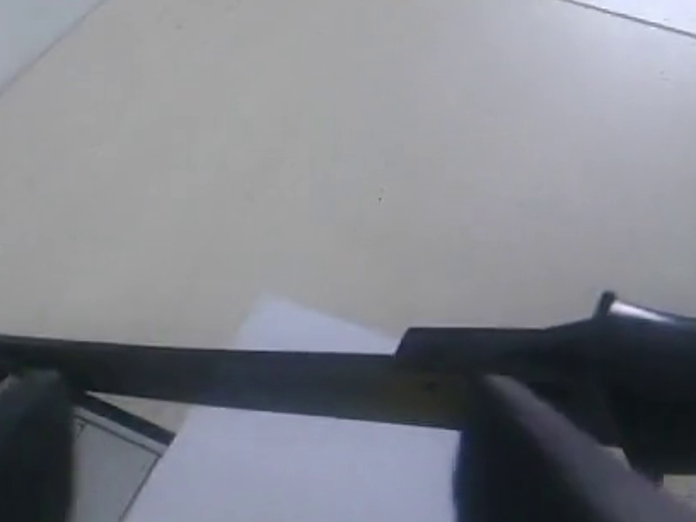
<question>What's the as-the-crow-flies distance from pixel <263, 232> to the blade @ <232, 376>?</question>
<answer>approximately 16.7cm</answer>
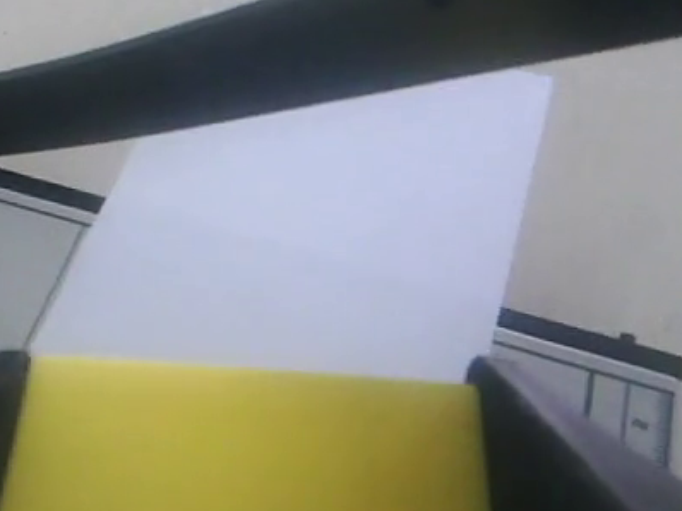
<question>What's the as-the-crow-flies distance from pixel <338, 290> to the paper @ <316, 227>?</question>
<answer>approximately 2.2cm</answer>
